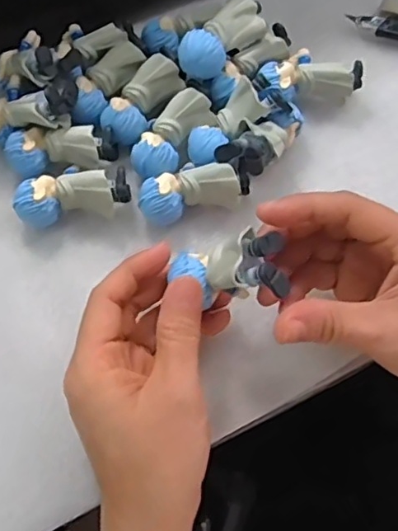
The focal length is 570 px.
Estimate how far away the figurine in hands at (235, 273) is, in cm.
26.3
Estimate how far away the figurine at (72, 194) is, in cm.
32.4
